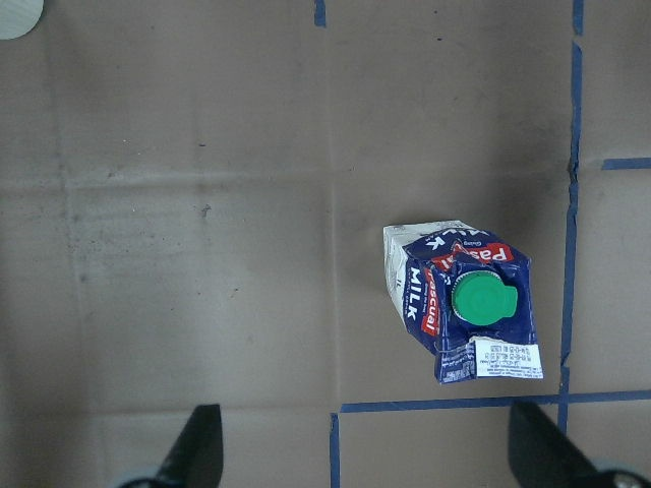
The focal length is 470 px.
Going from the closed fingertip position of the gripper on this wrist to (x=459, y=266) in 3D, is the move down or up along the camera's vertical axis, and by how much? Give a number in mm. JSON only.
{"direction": "up", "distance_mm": 44}

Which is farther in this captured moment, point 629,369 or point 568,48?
point 629,369

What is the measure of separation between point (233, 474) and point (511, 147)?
0.431 m

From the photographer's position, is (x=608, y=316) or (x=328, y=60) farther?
(x=608, y=316)

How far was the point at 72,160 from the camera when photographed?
1.454 ft

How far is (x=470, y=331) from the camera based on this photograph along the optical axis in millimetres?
288

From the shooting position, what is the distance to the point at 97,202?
44.9 cm

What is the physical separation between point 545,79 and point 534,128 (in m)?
0.045

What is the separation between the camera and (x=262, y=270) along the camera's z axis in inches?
18.14

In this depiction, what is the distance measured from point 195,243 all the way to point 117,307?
0.102 meters

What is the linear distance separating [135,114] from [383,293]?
0.948 feet

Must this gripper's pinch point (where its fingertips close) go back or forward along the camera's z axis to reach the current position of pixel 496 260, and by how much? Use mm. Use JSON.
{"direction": "forward", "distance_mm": 125}

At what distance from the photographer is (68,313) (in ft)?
1.526

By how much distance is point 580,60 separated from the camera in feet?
1.427

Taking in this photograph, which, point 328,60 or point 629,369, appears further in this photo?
point 629,369

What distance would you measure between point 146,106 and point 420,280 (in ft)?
0.972

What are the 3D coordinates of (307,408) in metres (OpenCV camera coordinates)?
(-0.020, 0.168, 0.483)

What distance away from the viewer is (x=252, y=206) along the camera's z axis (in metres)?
0.451

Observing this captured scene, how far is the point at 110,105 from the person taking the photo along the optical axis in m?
0.436

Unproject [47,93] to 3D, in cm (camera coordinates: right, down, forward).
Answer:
(-25.8, -13.9, 43.4)

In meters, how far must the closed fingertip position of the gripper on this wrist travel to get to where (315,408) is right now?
0.342

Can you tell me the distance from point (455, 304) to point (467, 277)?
18 mm

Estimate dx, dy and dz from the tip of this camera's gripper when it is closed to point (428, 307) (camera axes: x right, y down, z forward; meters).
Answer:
(0.058, -0.014, 0.167)

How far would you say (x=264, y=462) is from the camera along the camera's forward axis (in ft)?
1.611

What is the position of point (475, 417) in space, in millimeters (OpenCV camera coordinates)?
(152, 178, 486)
